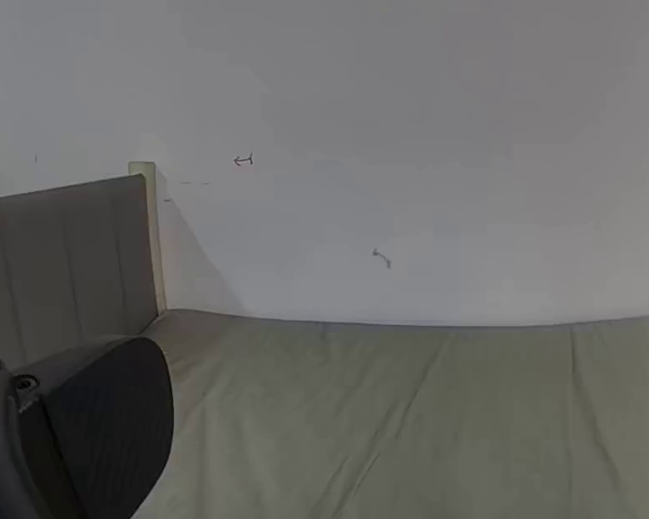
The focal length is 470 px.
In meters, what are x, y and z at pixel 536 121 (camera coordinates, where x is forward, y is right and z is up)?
(0.932, 0.463, 0.293)

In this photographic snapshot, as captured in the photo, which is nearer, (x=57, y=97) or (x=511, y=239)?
(x=511, y=239)

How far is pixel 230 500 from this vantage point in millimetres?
595

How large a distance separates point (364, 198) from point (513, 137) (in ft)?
1.20

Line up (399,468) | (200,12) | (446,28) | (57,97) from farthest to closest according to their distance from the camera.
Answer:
(57,97)
(200,12)
(446,28)
(399,468)

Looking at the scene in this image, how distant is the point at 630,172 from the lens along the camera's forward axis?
2.982 ft

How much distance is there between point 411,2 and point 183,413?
3.109 feet

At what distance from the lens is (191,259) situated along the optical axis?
1233 mm

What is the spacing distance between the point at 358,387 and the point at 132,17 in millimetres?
1053

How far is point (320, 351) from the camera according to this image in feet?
3.35

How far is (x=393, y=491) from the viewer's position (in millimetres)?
600

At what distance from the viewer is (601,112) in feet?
2.91

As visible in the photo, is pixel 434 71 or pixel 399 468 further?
pixel 434 71

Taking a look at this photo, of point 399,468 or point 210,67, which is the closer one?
point 399,468

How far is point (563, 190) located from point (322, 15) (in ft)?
2.27

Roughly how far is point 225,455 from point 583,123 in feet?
3.14

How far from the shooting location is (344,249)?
112.0cm

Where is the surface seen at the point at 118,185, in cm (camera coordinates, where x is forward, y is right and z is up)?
(106.0, -48.8, 14.6)

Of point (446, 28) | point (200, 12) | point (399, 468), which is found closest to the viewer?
point (399, 468)

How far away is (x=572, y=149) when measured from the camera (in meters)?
0.93

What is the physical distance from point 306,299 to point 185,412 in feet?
1.53

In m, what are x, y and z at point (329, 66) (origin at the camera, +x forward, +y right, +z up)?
(1.012, 0.003, 0.431)

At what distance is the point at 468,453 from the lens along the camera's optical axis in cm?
65.4
